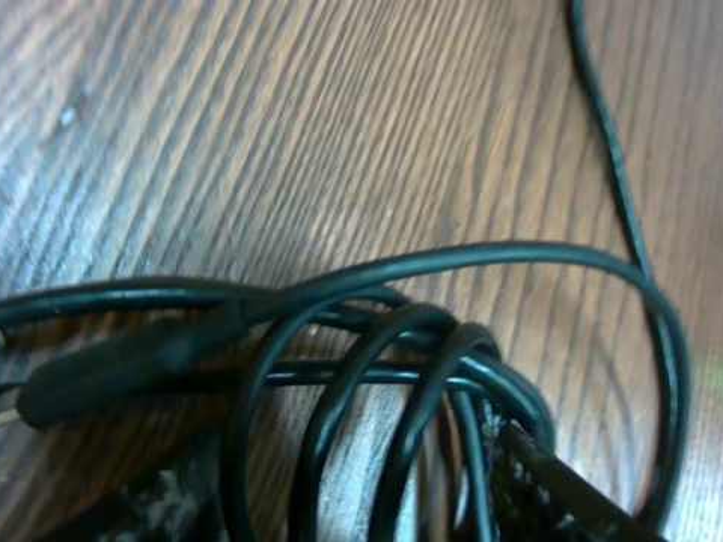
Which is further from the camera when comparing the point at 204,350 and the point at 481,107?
the point at 481,107

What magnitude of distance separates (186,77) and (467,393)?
0.315 feet

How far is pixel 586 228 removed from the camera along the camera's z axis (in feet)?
0.508

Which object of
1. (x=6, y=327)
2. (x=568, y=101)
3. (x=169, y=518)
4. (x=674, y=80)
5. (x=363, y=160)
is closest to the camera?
(x=169, y=518)

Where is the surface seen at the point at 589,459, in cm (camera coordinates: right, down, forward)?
(6.9, 5.7, 14.6)

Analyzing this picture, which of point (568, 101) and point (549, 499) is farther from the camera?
point (568, 101)

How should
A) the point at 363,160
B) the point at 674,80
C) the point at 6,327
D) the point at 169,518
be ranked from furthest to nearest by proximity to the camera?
the point at 674,80 > the point at 363,160 > the point at 6,327 > the point at 169,518

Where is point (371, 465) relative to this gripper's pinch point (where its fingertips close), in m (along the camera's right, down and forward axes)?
(0.002, 0.013, 0.022)

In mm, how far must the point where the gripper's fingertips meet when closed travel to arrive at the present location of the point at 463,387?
26

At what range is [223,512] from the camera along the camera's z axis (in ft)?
0.284

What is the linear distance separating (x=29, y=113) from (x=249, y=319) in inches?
2.40

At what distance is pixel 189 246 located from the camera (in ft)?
0.349

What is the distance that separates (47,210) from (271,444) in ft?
0.218

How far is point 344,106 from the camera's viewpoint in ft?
0.408

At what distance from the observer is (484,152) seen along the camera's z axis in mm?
141

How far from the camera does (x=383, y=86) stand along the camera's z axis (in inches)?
5.11

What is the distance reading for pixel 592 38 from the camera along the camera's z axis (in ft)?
0.542

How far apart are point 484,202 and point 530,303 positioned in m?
0.033

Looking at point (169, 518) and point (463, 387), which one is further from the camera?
point (463, 387)

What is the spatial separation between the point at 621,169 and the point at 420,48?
0.079 meters

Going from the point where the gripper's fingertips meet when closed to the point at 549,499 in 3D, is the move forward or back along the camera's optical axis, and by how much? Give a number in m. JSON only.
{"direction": "back", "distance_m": 0.028}

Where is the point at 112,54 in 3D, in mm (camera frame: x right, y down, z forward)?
(-53, -46, 104)

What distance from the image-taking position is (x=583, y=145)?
0.518 feet

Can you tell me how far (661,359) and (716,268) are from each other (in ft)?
0.155

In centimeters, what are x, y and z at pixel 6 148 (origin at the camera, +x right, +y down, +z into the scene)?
(-6.8, -2.4, 9.5)

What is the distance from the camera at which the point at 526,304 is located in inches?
5.59

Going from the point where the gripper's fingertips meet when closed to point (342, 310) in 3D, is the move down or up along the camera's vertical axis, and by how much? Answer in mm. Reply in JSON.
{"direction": "up", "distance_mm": 26}
